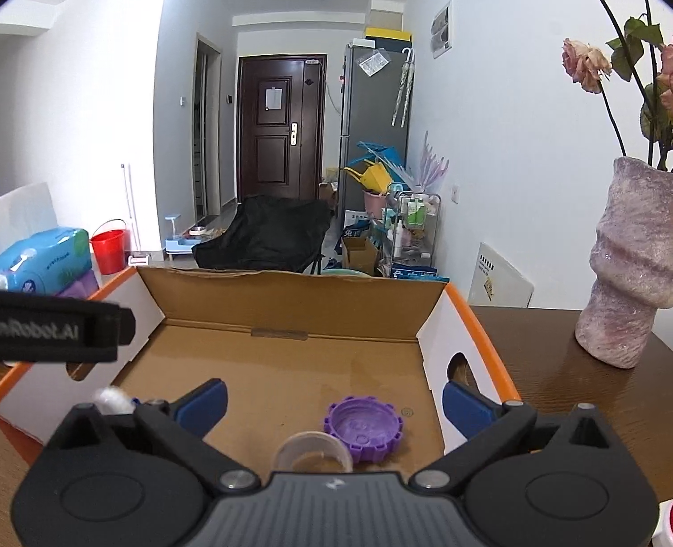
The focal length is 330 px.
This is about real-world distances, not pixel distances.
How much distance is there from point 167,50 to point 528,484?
300.5cm

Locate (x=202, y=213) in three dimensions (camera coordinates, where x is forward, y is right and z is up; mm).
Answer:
(3416, -1466, 686)

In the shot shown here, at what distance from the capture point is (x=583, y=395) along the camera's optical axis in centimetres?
24.9

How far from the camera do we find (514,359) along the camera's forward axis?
306 mm

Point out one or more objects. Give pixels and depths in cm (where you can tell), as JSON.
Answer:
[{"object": "purple toothed lid", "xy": [364, 427], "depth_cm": 20.2}, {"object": "clear round cup", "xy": [315, 451]}, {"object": "box", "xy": [433, 320], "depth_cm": 30.3}]

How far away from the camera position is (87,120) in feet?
6.300

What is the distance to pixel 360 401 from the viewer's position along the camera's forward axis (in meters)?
0.219

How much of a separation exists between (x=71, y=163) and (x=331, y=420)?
3113 millimetres

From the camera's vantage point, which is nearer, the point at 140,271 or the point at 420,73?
the point at 140,271

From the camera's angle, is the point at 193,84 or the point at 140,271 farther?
the point at 193,84

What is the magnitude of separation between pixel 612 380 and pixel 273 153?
449.1cm

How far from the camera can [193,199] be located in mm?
3071

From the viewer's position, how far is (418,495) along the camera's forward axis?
4.9 centimetres

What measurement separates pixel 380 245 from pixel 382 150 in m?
0.712

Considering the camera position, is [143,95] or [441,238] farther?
[143,95]

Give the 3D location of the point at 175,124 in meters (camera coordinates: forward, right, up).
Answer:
(2.436, -1.384, 1.326)

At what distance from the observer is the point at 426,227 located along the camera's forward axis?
1.756 m

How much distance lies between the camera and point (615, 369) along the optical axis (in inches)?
11.14
